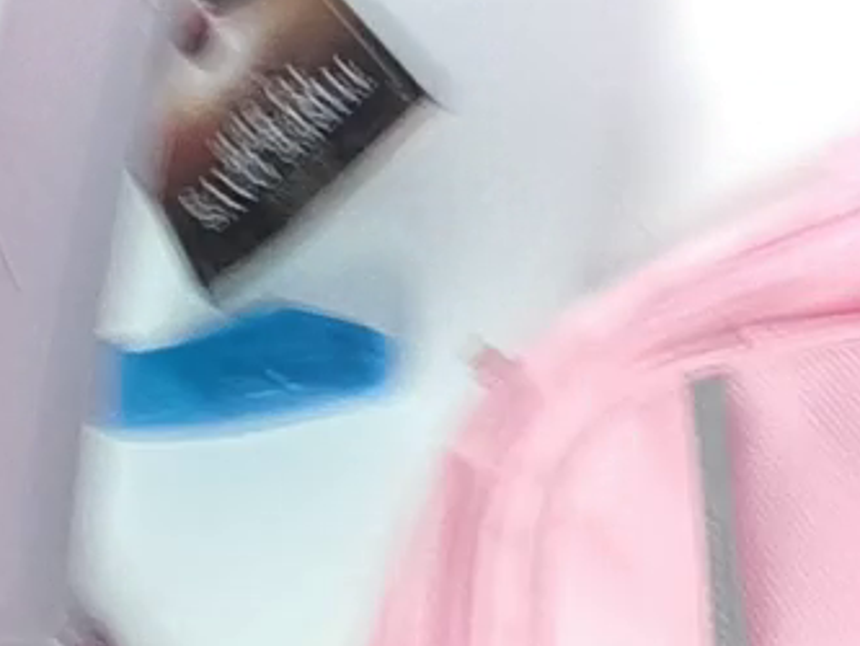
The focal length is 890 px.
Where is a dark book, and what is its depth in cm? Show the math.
Location: (282, 91)
Endpoints: (161, 188), (346, 3)
Size in the image = √((346 - 161)² + (188 - 3)²) = 262 px
True size ≈ 14.1 cm
Distance = focal length · true size / size in the image = 890 · 14.1 / 262 = 47.9 cm
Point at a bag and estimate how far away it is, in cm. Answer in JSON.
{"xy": [794, 549], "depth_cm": 18.1}
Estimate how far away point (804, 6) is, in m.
0.303
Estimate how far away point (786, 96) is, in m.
0.303
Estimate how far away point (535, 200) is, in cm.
35.9
